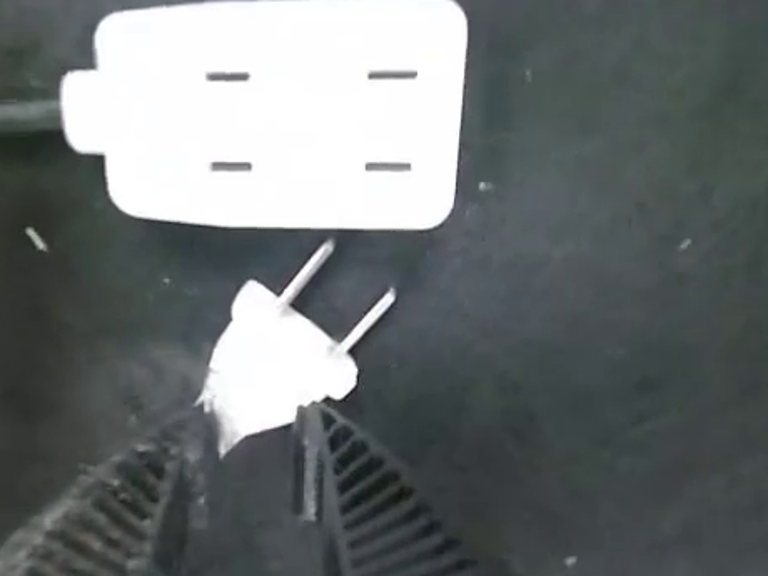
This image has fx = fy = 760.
Operator: What is the longest measurement of the white outlet block seen at (284, 107)?
Robot: 5.7 centimetres.
Operator: For my depth test, please say which of the white outlet block seen at (284, 107) and the white two-prong plug seen at (279, 369) is the farther object.
Robot: The white two-prong plug.
Operator: Before I do anything, I need to know how wide the white outlet block seen at (284, 107) is.
Robot: 3.0 centimetres.
Operator: How far apart are the white two-prong plug seen at (279, 369) and the white outlet block seen at (284, 107) in real space, point to point?
Robot: 4.6 centimetres.
